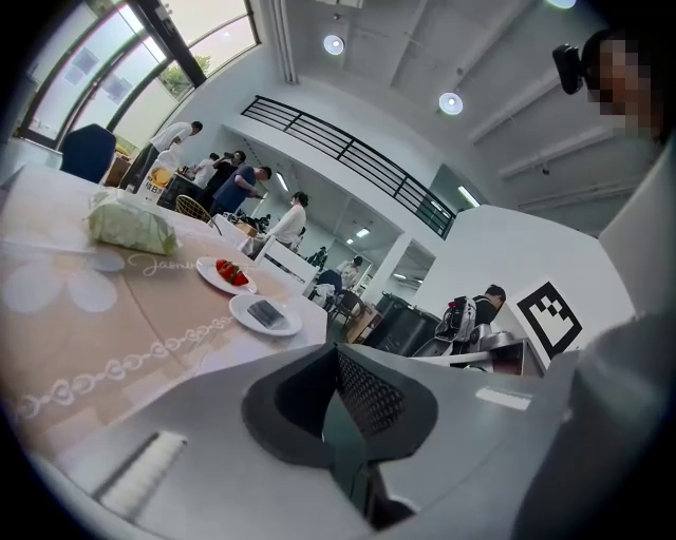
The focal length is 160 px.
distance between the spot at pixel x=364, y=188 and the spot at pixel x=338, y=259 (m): 2.4
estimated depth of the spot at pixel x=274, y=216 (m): 5.1
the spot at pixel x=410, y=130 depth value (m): 3.1
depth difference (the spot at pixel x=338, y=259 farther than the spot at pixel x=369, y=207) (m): 1.8
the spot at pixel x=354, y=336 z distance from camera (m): 2.4
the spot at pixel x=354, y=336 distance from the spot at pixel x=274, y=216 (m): 4.6
